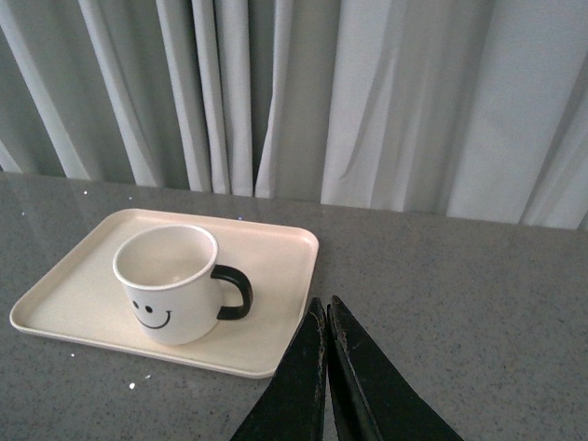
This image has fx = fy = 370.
What's the distance between the spot at 184,249 and the spot at 433,249, in millimetres? Digits only.
=> 320
What's the camera depth reading for the spot at 74,240, in millimetres? Digits only.
=> 515
How do the spot at 375,240 and the spot at 424,22 compare, which is closer to the camera?
=> spot at 424,22
Under 1000 millimeters from the camera, the spot at 433,249? Write 1 for yes and 0 for no.
=> 1
The spot at 280,227 — depth, in millimetres? Digits only.
=> 515
